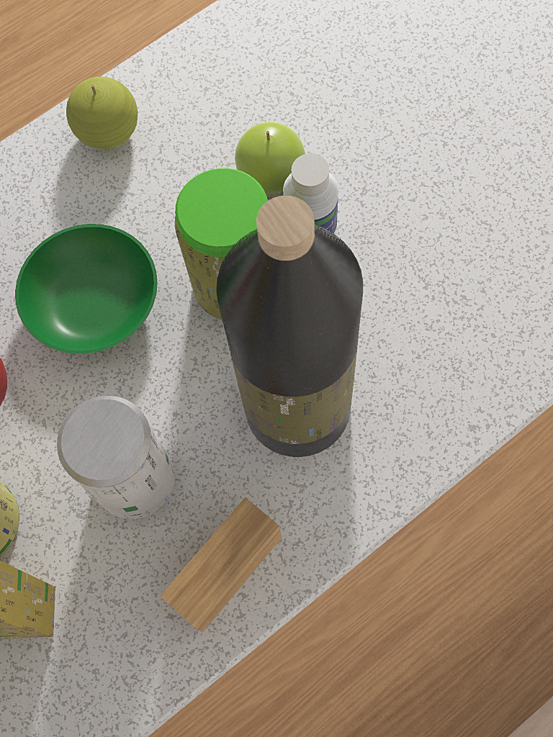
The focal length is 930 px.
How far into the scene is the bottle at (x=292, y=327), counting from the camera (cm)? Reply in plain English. 52.6 cm, roughly.
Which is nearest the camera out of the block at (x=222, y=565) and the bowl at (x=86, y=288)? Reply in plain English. The block, I think.
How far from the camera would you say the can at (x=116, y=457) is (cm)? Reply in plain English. It's 63.7 cm away.
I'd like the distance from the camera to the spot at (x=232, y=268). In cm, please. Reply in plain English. The spot at (x=232, y=268) sits about 53.5 cm away.
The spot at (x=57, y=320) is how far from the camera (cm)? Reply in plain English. It's about 80.3 cm away.
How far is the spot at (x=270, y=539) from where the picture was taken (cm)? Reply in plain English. That's 69.3 cm.
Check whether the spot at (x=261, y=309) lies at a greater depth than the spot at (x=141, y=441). nope
